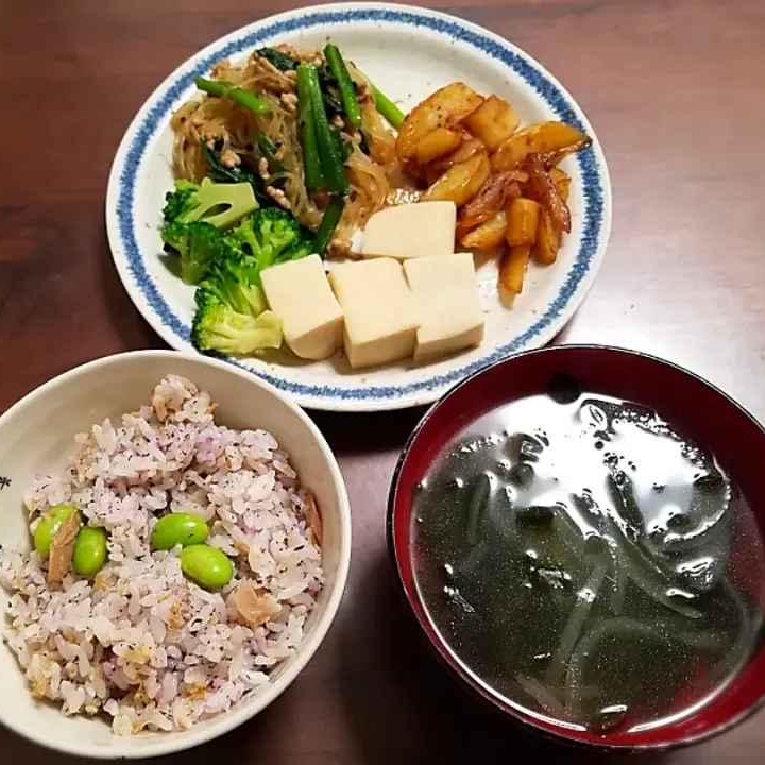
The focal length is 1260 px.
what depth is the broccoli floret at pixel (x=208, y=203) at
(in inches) 19.0 inches
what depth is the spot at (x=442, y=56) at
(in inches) 20.6 inches
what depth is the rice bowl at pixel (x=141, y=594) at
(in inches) 14.5 inches
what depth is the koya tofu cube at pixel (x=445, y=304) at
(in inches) 17.8 inches
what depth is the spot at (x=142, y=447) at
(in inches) 15.5 inches
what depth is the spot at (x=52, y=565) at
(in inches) 14.8 inches
